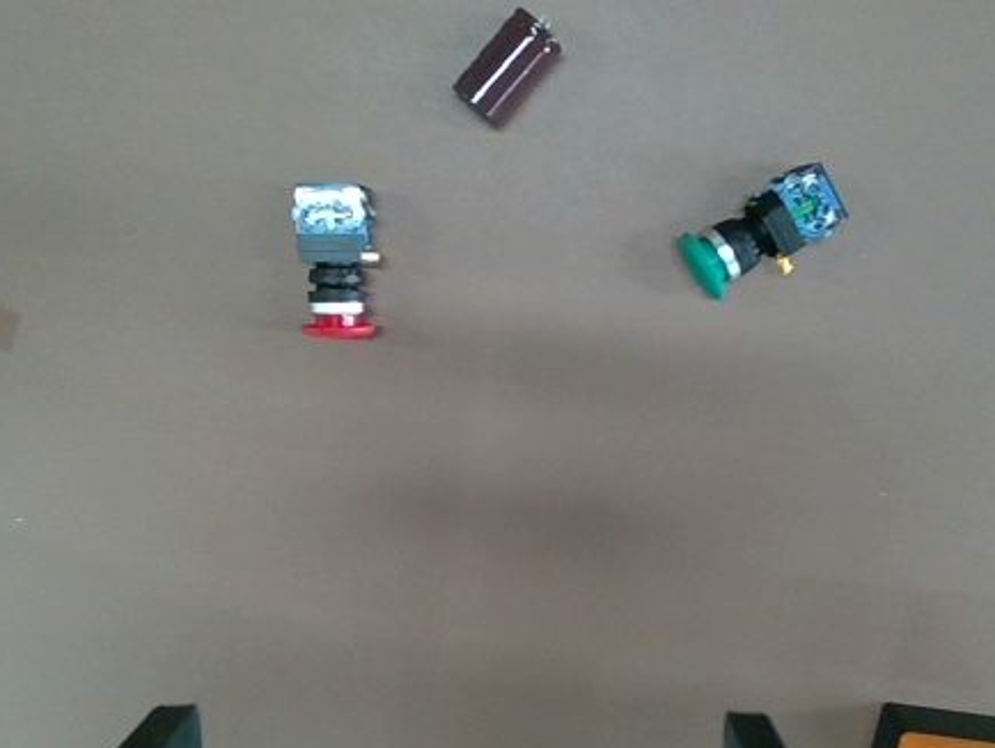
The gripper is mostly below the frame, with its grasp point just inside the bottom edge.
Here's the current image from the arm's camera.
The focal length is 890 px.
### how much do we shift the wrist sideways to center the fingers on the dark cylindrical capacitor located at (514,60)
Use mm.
7 millimeters to the right

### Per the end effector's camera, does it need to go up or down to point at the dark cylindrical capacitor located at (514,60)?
up

